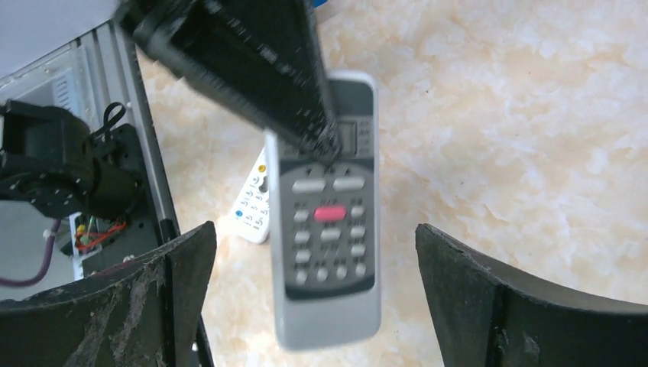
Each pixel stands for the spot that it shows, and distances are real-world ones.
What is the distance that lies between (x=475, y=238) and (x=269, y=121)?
0.819 feet

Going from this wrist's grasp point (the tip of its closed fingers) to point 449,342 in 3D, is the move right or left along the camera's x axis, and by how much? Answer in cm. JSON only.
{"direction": "right", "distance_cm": 4.6}

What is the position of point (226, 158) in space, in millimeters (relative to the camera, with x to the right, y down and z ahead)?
(-116, -32, 394)

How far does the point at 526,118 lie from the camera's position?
328 millimetres

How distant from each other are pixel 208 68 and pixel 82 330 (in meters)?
0.090

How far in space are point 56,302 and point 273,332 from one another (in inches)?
11.10

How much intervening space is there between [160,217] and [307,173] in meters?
0.306

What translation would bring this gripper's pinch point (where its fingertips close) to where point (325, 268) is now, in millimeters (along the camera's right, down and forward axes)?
(5, 17, 1)

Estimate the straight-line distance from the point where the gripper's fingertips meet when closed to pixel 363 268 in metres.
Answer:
0.030

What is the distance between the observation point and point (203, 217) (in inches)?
14.84

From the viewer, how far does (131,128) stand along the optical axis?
428mm

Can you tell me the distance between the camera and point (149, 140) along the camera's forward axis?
42.7cm

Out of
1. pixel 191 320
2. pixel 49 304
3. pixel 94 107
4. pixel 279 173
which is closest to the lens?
pixel 49 304

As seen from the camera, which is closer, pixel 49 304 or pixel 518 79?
pixel 49 304

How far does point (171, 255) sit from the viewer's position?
104 millimetres

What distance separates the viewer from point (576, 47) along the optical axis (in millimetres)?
338

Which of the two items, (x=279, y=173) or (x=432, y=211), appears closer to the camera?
(x=279, y=173)

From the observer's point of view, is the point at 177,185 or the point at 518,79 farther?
the point at 177,185

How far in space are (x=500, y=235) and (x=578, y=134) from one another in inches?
4.96

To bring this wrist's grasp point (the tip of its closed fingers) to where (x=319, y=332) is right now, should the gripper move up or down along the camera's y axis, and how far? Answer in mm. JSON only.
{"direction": "down", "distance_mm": 48}

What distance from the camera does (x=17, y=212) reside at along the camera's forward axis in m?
0.436

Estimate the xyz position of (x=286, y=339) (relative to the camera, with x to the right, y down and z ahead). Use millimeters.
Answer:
(-17, 70, 150)

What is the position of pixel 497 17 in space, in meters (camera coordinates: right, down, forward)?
(0.195, -0.189, 0.369)

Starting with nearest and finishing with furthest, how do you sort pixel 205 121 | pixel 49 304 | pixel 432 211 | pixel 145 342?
pixel 49 304
pixel 145 342
pixel 432 211
pixel 205 121

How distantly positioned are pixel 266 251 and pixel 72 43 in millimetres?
483

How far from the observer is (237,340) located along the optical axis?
327 mm

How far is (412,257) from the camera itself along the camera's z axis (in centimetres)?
31.3
